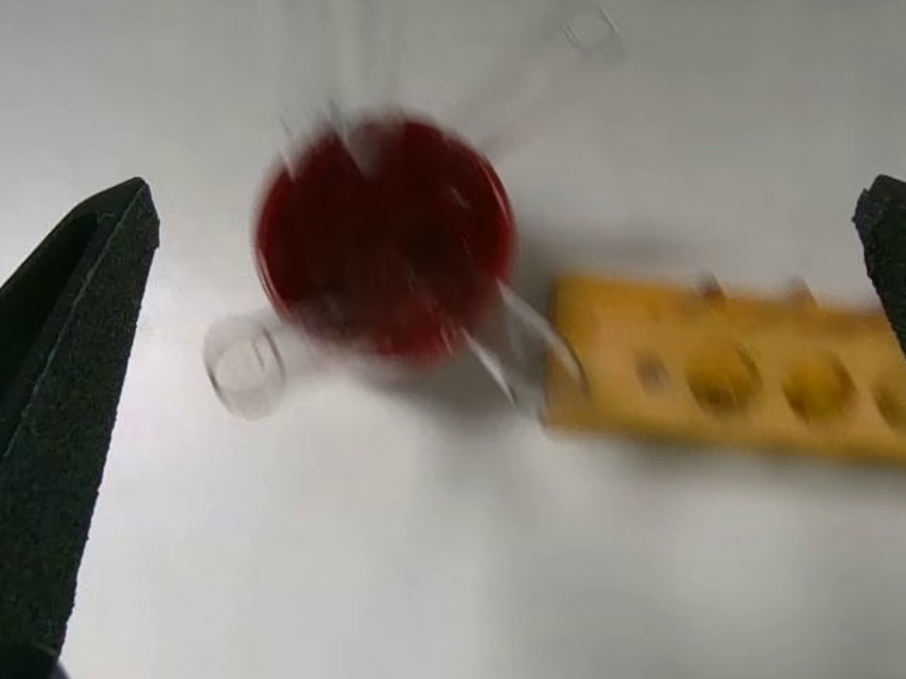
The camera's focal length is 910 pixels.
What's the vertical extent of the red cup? ~3 in
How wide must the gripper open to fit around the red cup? ~3 in
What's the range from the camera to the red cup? ~13 in
